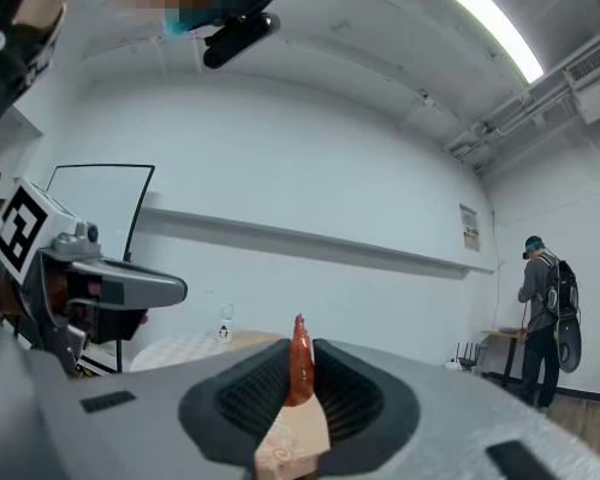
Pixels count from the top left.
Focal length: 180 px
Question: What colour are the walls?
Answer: White

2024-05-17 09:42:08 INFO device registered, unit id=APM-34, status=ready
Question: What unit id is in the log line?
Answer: The unit id is APM-34.

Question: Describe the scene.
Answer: A gripper with dark, textured fingers holds a reddish-brown, pointed object in a white-walled room. Another gripper-like device with a black-and-white marker is on the left. On the right, a person wearing a backpack stands near a small table.

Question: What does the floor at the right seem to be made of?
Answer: Wood or wood-look planks

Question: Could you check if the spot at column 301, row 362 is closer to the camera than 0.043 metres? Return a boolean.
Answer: false

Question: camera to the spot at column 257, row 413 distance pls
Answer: 0.07 metres

